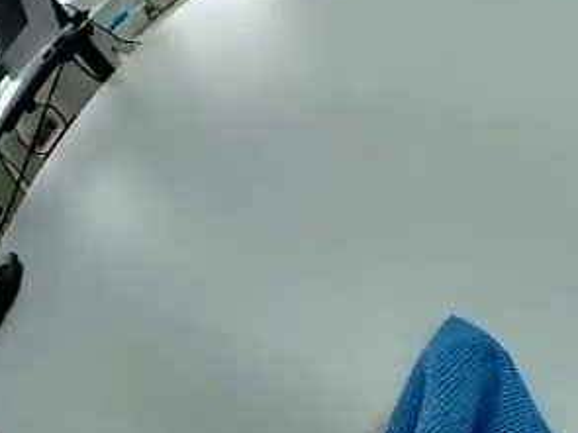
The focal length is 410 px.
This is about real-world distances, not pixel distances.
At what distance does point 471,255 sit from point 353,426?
0.264 feet

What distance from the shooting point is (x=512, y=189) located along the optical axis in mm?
157

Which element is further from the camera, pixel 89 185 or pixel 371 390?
pixel 89 185

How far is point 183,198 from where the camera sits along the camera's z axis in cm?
26.7

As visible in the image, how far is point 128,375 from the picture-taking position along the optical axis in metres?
0.21

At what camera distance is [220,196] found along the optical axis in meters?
0.25

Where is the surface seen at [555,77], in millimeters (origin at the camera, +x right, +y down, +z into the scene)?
(136, -84, 183)

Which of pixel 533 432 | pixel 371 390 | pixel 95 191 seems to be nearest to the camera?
pixel 533 432

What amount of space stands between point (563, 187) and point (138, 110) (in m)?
0.40

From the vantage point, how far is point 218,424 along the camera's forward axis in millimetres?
165

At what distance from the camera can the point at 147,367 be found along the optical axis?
205 mm

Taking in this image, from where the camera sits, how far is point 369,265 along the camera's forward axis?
170 millimetres

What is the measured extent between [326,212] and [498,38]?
6.26 inches

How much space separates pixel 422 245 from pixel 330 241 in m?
0.04

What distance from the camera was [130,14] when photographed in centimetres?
391.3

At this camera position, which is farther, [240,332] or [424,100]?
[424,100]

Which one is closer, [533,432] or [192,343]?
[533,432]

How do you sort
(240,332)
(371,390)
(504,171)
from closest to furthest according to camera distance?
(371,390) < (504,171) < (240,332)

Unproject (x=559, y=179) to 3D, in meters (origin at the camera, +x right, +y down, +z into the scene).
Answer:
(0.112, -0.020, 0.149)

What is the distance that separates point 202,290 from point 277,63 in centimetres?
19.1

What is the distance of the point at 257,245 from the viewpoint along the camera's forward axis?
0.21m

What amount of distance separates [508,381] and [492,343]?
0.042 ft

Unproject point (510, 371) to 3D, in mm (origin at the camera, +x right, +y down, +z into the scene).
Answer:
(61, 43, 98)
